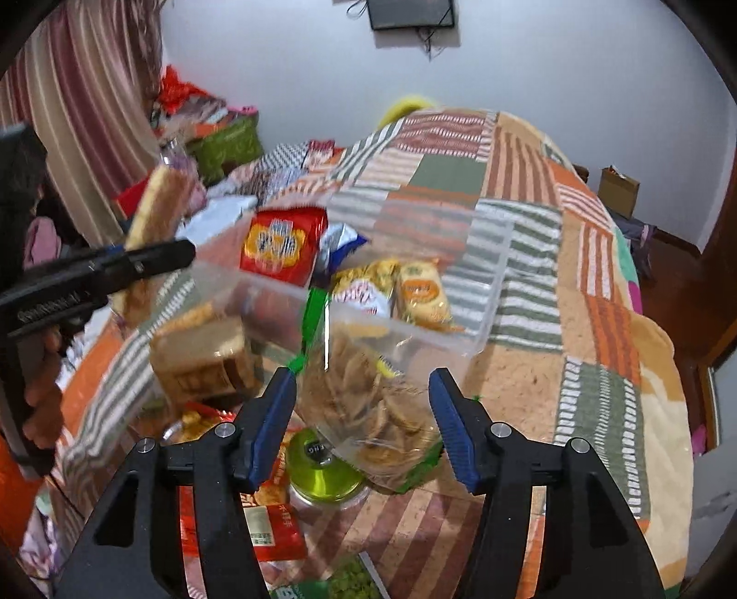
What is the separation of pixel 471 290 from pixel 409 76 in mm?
1385

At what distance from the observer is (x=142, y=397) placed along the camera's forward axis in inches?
8.21

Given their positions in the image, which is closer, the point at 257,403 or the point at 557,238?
the point at 257,403

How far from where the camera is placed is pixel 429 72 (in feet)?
3.320

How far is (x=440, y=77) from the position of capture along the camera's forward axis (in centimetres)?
101.6

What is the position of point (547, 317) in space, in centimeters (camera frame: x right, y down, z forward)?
(16.5, 1.1, 21.2)

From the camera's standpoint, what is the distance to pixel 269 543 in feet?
0.353

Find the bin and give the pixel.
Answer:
[479, 323]

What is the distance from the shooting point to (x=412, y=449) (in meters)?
0.118

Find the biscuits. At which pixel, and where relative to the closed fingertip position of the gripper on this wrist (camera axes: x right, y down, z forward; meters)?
[369, 406], offset (0.003, 0.007, -0.011)

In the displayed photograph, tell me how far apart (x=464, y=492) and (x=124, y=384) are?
12.92 inches

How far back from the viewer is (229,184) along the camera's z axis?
998 mm

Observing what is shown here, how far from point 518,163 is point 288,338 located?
0.456m

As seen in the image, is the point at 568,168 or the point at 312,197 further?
the point at 568,168

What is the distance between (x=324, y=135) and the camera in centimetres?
146.7

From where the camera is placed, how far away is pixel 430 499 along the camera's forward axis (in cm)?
13.3

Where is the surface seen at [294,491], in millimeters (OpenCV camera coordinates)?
(-40, 113, 143)

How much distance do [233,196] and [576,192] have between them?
0.998 meters

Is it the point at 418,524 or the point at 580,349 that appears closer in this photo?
the point at 418,524
